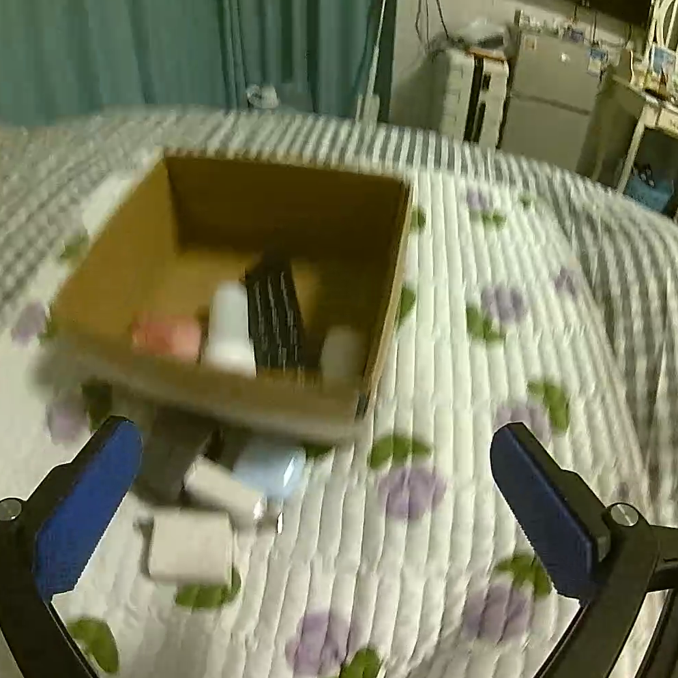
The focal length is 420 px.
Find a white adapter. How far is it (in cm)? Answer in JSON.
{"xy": [189, 545], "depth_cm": 22.9}
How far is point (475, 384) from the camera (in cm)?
30.8
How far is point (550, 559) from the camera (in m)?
0.066
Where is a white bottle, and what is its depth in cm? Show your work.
Pixel: (230, 330)
Edges: (206, 333), (248, 328)
Span in the image = sqrt((248 - 206)^2 + (333 - 328)^2) = 42 px
Actual span: about 3.4 cm
Distance from the camera = focal length * actual span / span in the image = 420 * 3.4 / 42 = 34.0 cm
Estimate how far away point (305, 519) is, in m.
0.259
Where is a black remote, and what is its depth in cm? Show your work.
Pixel: (277, 313)
Edges: (248, 320), (300, 312)
Span in the image = sqrt((300 - 248)^2 + (320 - 312)^2) = 53 px
Actual span: about 4.3 cm
Distance from the camera = focal length * actual span / span in the image = 420 * 4.3 / 53 = 34.1 cm
